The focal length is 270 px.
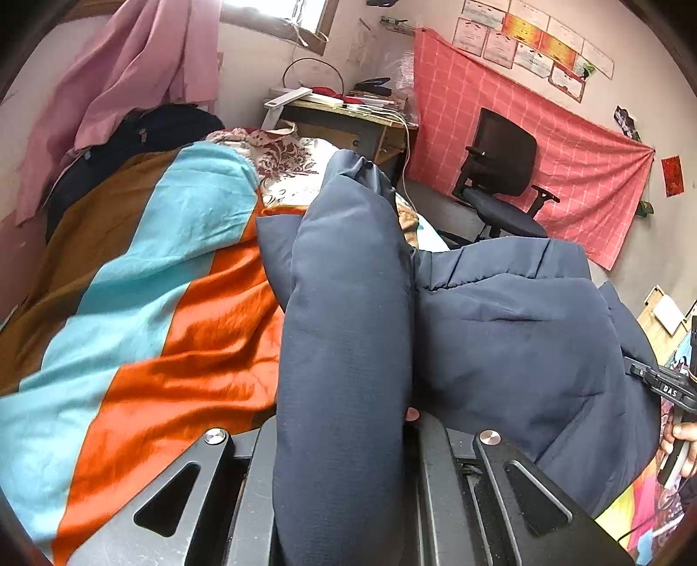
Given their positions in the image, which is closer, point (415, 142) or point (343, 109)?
point (343, 109)

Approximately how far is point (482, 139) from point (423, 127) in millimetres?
390

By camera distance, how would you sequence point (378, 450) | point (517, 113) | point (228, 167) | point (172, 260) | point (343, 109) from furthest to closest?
1. point (517, 113)
2. point (343, 109)
3. point (228, 167)
4. point (172, 260)
5. point (378, 450)

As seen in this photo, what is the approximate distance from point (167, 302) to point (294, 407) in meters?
0.248

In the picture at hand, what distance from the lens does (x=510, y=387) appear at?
0.118m

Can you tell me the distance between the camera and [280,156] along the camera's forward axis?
555 mm

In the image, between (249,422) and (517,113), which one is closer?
(249,422)

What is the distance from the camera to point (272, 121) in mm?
596

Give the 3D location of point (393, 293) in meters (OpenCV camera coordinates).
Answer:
(0.016, 0.000, 0.095)

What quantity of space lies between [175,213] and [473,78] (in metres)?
1.715

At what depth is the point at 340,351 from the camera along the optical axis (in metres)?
0.075

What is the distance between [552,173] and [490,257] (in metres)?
1.782

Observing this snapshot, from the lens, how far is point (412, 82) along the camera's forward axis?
1.204 meters

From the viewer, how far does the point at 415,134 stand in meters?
1.308

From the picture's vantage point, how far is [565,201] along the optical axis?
1291 mm

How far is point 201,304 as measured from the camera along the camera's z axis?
26.6 centimetres

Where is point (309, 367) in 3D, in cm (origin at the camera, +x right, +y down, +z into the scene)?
(-1.1, 2.1, 7.3)
